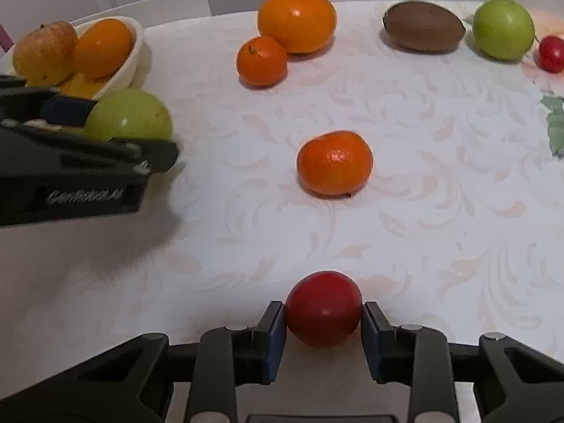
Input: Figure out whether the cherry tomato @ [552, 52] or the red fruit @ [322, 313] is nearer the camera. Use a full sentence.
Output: Out of the red fruit @ [322, 313] and the cherry tomato @ [552, 52], closest to the camera is the red fruit.
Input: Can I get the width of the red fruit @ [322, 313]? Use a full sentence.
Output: The red fruit @ [322, 313] measures 1.2 inches across.
